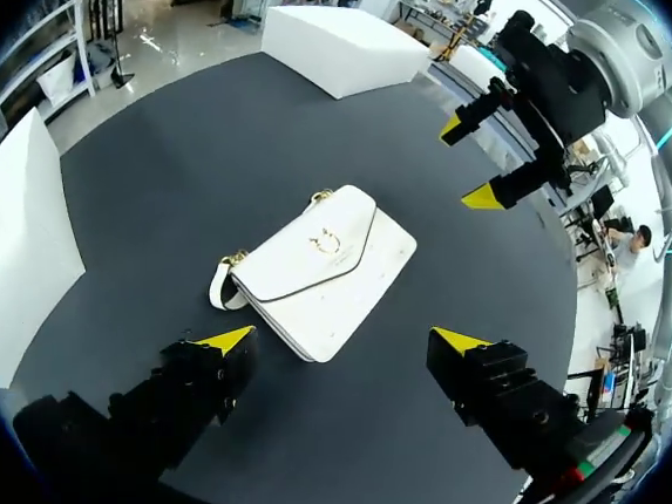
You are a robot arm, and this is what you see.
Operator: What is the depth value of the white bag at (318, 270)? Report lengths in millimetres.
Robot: roughly 262 mm
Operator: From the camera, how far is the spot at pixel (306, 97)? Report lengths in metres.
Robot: roughly 0.463 m
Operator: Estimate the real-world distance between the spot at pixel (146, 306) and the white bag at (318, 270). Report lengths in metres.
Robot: roughly 0.223 m
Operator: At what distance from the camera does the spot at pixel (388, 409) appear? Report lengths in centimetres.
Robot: roughly 28.2 cm
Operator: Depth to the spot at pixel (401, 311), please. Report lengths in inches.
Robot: roughly 13.5 in
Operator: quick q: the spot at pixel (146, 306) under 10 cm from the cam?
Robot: no
